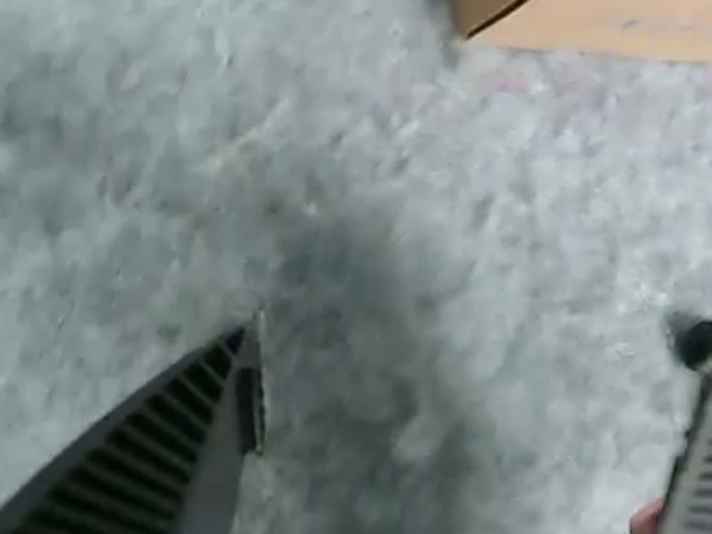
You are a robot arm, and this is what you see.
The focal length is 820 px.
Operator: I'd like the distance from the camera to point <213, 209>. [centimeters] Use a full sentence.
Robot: The estimated depth of point <213, 209> from the camera is 21.2 centimeters.
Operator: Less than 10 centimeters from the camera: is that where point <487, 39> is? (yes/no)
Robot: No
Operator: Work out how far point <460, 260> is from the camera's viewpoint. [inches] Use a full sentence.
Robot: Point <460, 260> is at a depth of 9.7 inches.
